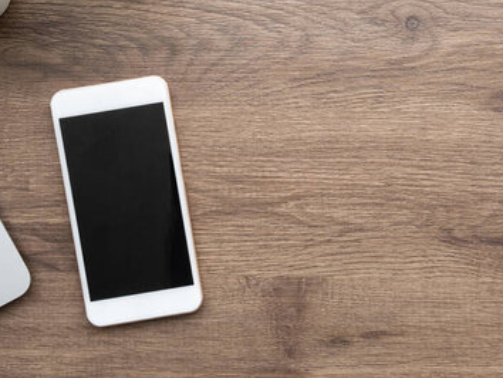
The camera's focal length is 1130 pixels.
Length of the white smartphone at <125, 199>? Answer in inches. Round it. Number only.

5

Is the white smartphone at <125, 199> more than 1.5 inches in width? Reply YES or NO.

YES

